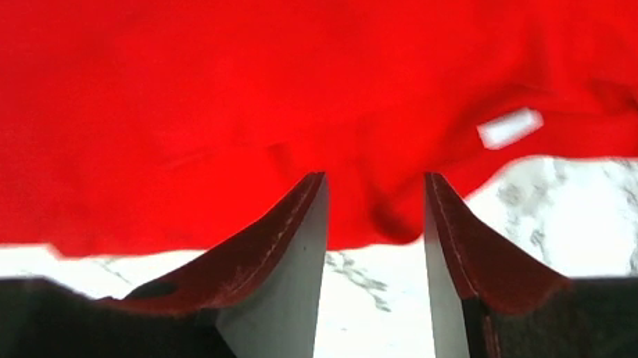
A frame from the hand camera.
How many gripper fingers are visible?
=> Two fingers
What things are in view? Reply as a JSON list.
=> ["red cloth", "white tag", "white marbled surface", "gripper fingers"]
Please estimate how far the white label near (508, 126) lies ahead of the gripper tips along its pointing axis.
=> The gripper's remaining advance to be level with the white label near (508, 126) is 8.0 centimeters.
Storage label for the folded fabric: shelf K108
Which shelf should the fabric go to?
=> Shelf K108
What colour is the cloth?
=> The cloth is red.
What left-right shift would put the TCP in line with the white label near (508, 126)?
=> Measured left/right from the fingertips, the white label near (508, 126) sits 6.0 centimeters right.
